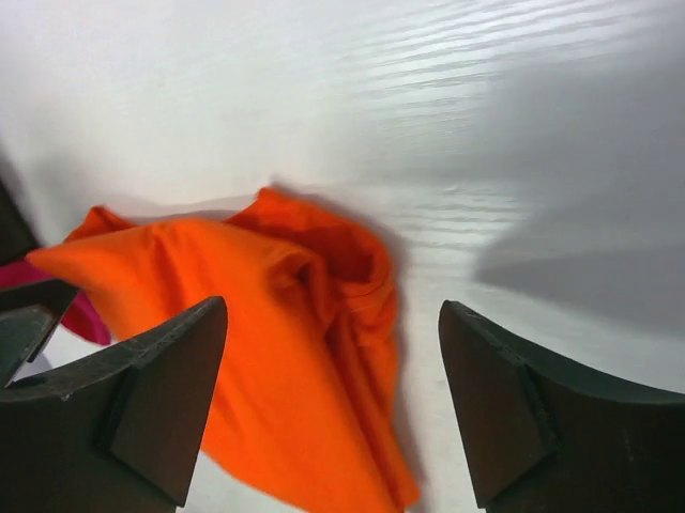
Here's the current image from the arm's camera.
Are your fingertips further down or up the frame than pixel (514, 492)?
Up.
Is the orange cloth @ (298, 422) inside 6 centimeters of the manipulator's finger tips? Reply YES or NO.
NO.
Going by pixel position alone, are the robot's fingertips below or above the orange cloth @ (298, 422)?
Above.
